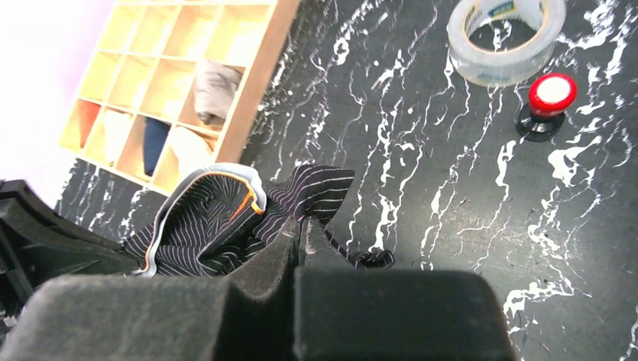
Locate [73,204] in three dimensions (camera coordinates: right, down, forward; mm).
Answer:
(-519, 44, 681)

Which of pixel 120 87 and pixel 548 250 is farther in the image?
pixel 120 87

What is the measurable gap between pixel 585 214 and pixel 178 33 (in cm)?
66.6

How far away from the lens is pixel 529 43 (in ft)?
1.086

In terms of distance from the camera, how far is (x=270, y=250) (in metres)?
0.100

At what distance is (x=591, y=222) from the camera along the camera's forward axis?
31.0 centimetres

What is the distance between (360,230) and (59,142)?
0.655 metres

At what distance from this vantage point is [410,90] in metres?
0.421

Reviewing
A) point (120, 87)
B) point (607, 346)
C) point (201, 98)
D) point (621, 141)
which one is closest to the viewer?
point (607, 346)

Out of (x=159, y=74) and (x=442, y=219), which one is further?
(x=159, y=74)

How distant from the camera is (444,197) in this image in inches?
14.69

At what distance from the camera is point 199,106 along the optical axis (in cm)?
48.8

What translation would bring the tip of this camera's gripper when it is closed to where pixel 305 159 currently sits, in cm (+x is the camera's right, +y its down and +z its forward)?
(-1.2, -5.3, 31.3)

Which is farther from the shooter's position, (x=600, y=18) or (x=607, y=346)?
(x=600, y=18)

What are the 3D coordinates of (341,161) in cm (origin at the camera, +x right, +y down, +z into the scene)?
(3.0, -3.0, 43.9)

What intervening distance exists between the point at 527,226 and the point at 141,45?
71.7cm

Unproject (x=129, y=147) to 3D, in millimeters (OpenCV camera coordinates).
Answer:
(-337, -64, 575)

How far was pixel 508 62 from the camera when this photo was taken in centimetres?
33.5

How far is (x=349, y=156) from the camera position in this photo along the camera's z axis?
43.6 centimetres

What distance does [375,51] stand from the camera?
0.457m

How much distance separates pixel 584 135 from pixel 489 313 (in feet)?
1.297

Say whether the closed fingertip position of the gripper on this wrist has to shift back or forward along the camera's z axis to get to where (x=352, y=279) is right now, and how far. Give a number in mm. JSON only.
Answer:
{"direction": "back", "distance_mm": 115}

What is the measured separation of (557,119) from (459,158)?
0.099m

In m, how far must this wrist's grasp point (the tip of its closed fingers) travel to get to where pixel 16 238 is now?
0.244

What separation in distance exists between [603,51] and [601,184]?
144 mm

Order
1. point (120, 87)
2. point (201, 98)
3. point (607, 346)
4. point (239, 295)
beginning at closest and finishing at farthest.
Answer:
point (239, 295) < point (607, 346) < point (201, 98) < point (120, 87)

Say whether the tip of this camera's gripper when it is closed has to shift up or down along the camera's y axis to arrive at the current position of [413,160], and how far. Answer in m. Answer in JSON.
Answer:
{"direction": "up", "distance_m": 0.046}
